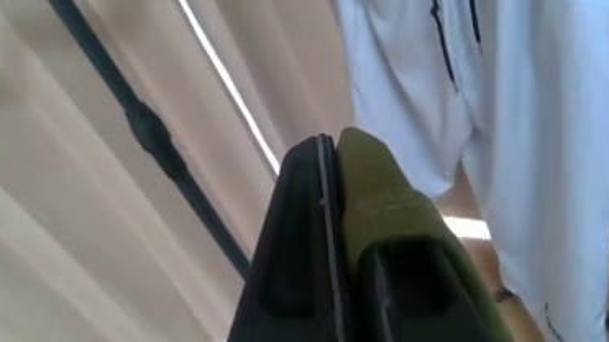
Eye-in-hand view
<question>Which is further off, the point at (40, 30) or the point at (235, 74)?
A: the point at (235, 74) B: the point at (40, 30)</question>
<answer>A</answer>
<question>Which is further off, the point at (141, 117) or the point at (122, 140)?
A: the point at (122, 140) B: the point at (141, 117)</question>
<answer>A</answer>
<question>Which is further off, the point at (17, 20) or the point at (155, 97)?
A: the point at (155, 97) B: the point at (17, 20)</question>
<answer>A</answer>
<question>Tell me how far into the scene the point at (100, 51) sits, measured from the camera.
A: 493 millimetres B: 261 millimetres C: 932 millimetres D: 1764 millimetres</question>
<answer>A</answer>
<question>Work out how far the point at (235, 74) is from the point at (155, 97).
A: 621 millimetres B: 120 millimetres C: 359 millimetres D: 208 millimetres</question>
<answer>B</answer>
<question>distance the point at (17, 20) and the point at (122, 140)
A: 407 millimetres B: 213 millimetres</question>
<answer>B</answer>
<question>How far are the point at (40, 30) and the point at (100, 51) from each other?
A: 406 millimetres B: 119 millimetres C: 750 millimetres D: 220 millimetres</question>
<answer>D</answer>
